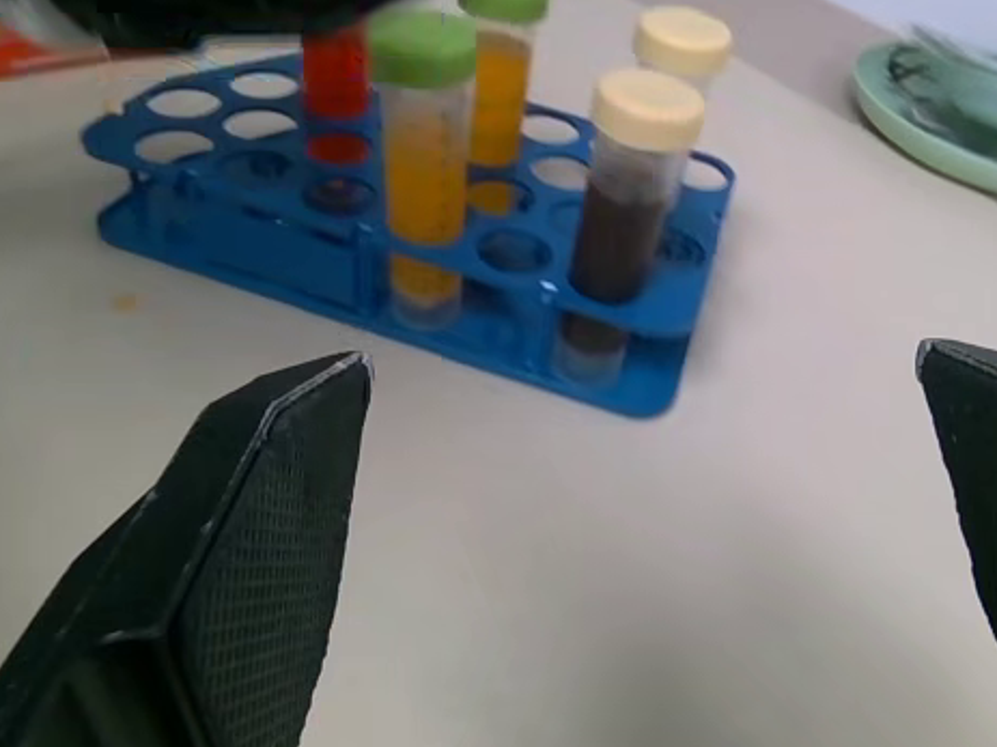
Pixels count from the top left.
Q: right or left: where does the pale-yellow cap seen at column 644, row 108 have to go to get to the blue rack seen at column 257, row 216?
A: Left.
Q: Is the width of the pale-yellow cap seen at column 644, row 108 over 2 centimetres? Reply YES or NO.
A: YES.
